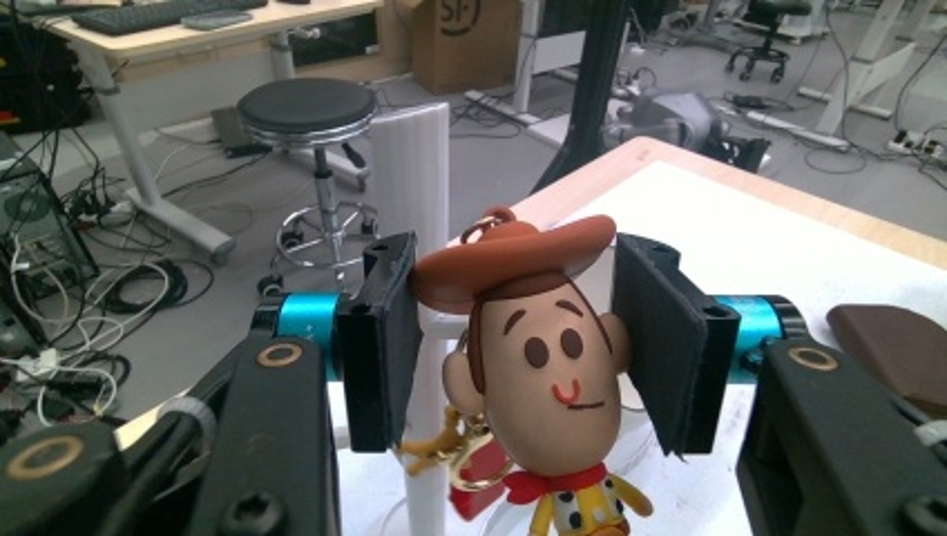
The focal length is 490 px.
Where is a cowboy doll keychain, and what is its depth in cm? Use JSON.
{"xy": [530, 378], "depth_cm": 8.4}
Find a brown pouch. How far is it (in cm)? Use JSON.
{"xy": [885, 336], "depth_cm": 39.8}
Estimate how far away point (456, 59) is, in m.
2.51
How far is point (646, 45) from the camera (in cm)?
343.0
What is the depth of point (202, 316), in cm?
126.0
